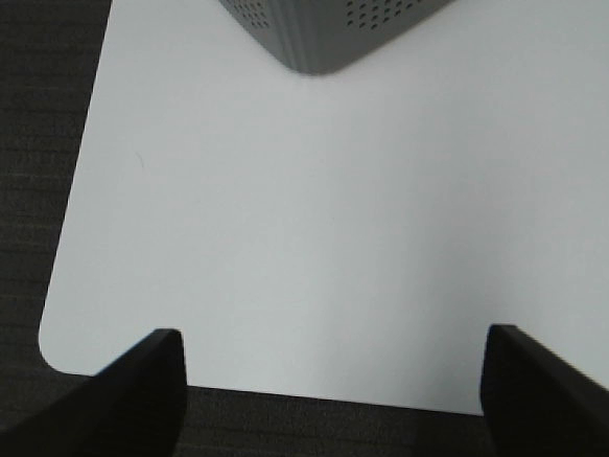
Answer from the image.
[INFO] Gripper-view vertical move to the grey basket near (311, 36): up
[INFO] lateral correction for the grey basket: left
